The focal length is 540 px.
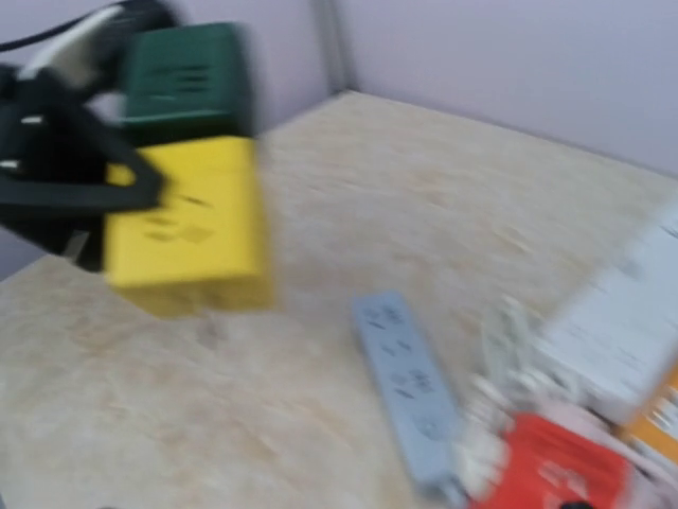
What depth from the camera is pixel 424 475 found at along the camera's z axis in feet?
1.018

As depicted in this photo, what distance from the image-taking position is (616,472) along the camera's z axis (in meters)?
0.232

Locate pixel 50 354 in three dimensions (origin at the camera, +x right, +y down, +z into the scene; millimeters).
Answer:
(-280, 99, 494)

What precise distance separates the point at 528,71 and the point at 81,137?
1.892 feet

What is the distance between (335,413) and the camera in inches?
15.39

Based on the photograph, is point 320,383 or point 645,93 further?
point 645,93

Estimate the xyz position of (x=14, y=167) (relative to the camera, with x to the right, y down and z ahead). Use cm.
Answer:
(-13.0, -3.6, 19.9)

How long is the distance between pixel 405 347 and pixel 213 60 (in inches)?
9.99

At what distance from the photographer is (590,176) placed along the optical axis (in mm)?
577

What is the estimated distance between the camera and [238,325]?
0.485m

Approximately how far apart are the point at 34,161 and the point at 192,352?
0.288 meters

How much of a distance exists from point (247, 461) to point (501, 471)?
0.195 metres

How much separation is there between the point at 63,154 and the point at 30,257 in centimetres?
52.9

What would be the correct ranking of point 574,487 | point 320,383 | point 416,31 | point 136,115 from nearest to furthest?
point 136,115
point 574,487
point 320,383
point 416,31

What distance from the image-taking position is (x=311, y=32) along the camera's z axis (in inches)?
34.12

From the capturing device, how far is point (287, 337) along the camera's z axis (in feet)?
1.515

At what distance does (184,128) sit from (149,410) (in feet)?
0.947

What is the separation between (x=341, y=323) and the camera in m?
0.465

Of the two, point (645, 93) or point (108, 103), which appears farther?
point (108, 103)

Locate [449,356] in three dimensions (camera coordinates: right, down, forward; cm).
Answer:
(9.1, 8.0, 41.4)

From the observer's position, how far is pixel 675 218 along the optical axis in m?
0.439

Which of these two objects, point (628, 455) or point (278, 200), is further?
point (278, 200)

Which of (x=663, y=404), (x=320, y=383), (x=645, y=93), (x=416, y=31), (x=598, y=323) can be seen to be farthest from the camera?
(x=416, y=31)
